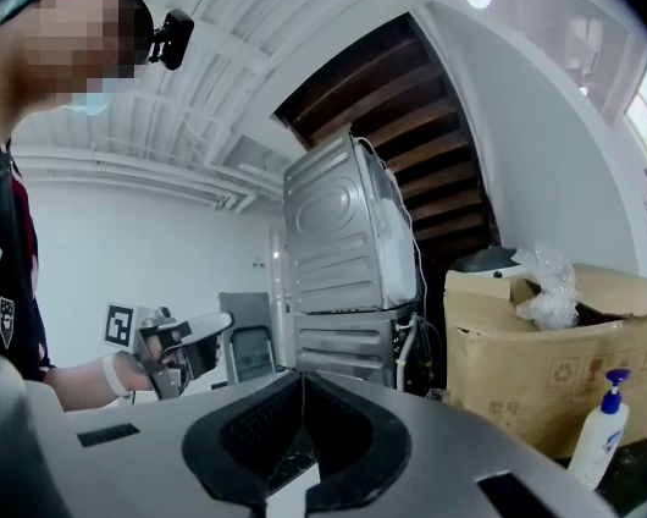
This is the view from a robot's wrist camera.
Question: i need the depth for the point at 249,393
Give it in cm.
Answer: 6.7 cm.

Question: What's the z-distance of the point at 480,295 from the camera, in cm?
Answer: 55.1 cm.

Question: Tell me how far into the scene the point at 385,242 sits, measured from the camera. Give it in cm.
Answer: 70.0 cm.

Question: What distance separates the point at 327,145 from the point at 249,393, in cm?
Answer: 100.8 cm.

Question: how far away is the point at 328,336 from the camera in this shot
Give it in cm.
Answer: 74.1 cm.

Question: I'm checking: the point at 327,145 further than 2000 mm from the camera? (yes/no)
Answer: No.

